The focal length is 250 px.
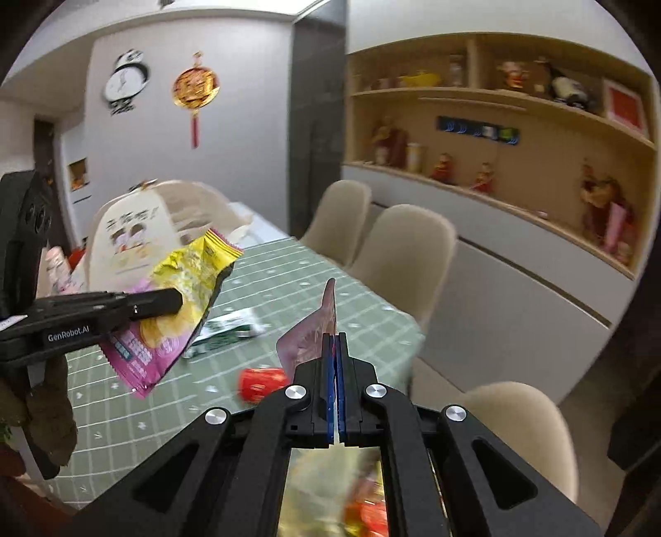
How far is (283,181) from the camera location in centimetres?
225.4

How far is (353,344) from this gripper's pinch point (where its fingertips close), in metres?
0.351

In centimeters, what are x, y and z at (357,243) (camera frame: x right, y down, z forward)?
(12.6, -17.0, 122.6)

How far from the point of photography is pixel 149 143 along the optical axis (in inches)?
56.66

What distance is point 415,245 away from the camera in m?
0.895

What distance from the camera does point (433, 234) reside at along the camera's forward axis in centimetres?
84.0

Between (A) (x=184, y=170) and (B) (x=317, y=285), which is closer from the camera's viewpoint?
(B) (x=317, y=285)

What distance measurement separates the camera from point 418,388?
124.8 centimetres

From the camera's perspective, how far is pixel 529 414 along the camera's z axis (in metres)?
0.224

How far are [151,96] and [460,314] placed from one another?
2577 millimetres

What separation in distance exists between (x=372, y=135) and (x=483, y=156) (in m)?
0.780

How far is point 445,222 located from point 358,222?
489 millimetres

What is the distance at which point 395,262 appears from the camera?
968 millimetres

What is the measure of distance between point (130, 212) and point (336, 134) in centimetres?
139.7

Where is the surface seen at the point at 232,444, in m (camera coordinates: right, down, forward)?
(-0.029, 0.050, 0.060)

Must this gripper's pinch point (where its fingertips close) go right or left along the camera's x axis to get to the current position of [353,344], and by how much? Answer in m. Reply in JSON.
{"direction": "right", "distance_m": 0.040}

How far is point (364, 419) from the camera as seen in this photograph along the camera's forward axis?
69mm

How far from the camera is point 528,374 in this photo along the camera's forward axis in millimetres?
819

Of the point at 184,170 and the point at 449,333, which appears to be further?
the point at 184,170

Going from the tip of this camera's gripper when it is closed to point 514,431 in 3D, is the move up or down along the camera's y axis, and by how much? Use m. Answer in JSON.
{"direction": "down", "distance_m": 0.169}

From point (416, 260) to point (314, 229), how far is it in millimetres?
760

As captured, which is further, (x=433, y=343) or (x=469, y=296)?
(x=433, y=343)

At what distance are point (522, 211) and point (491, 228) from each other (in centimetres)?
15.7

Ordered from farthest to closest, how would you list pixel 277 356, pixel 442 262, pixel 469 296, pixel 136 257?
pixel 469 296
pixel 442 262
pixel 136 257
pixel 277 356

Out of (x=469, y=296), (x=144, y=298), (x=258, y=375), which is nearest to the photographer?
(x=144, y=298)

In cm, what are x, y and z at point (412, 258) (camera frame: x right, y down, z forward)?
(29.9, -7.3, 90.6)

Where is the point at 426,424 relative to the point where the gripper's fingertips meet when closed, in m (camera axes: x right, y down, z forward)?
(0.029, 0.010, -0.062)
